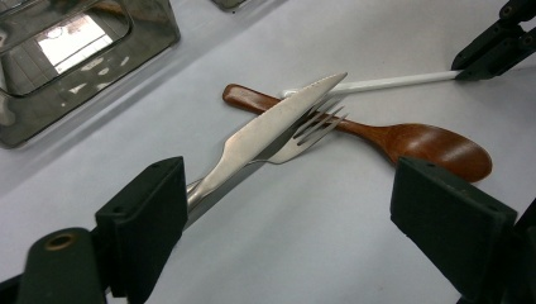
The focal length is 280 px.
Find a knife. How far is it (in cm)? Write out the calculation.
Location: (257, 134)
Opposite edges: (249, 122), (268, 145)
Size in the image = sqrt((268 - 249)^2 + (145 - 122)^2) = 30 px
True size: about 2.0 cm
Distance from the camera = focal length * true size / size in the image = 280 * 2.0 / 30 = 18.7 cm
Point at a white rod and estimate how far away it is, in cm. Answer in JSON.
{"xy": [347, 88], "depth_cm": 21.1}
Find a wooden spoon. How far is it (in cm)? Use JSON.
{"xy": [425, 142], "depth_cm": 18.0}
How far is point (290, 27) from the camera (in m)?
0.232
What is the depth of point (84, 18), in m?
0.164
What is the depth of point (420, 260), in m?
0.169
